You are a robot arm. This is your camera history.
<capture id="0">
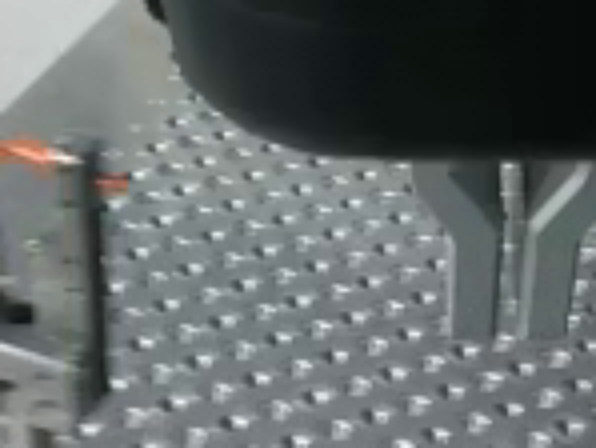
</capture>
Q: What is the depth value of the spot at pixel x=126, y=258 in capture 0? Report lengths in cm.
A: ~43.5 centimeters.
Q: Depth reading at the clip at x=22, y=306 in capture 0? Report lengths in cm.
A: ~23.6 centimeters.
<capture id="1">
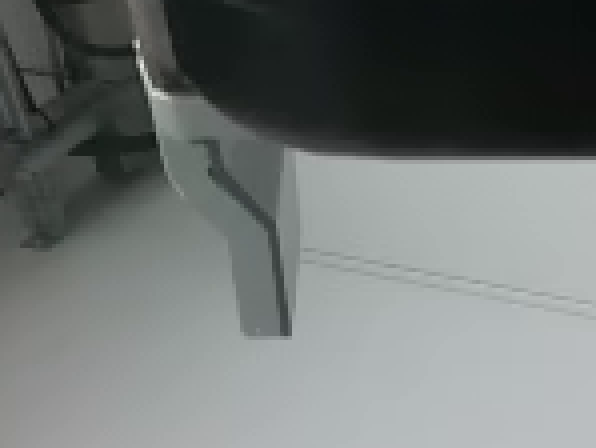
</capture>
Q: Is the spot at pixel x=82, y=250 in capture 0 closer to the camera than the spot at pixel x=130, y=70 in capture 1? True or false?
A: True.
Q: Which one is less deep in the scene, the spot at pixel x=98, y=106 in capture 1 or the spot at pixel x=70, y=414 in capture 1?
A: The spot at pixel x=70, y=414 in capture 1.
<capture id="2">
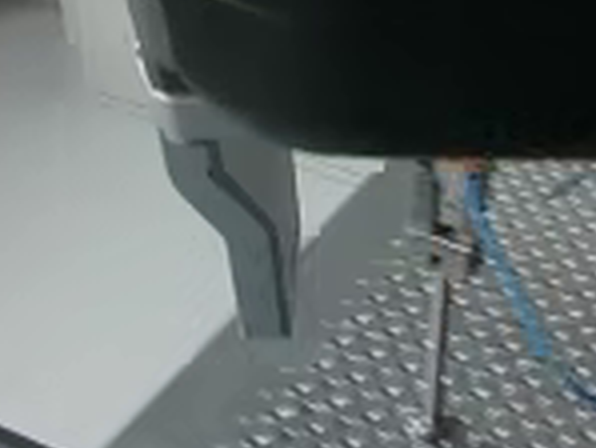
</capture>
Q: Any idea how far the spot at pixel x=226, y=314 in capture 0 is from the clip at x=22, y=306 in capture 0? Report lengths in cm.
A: ~18.3 centimeters.
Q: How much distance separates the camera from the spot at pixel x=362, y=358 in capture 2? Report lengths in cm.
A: ~63.2 centimeters.
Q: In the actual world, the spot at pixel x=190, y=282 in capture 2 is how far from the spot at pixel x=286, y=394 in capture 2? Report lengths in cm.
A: ~116.3 centimeters.
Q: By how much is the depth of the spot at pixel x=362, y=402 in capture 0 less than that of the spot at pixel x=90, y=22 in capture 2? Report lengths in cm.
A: 164.6 centimeters.
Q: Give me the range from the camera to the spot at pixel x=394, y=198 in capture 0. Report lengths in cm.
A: ~47.5 centimeters.
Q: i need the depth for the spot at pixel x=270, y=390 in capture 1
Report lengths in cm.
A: ~170.5 centimeters.
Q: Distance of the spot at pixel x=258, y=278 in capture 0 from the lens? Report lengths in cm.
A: ~43.3 centimeters.
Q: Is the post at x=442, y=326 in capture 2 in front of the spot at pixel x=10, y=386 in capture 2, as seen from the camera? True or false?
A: True.
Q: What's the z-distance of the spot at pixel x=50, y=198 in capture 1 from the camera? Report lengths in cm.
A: ~211.2 centimeters.
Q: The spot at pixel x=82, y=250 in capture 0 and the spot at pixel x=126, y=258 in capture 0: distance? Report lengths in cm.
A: ~22.3 centimeters.
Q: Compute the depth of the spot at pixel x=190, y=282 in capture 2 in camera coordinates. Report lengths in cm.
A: ~176.8 centimeters.
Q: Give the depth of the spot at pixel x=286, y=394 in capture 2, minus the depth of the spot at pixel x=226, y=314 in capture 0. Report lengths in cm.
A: 19.7 centimeters.
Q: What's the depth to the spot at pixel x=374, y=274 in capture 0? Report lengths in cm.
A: ~43.8 centimeters.
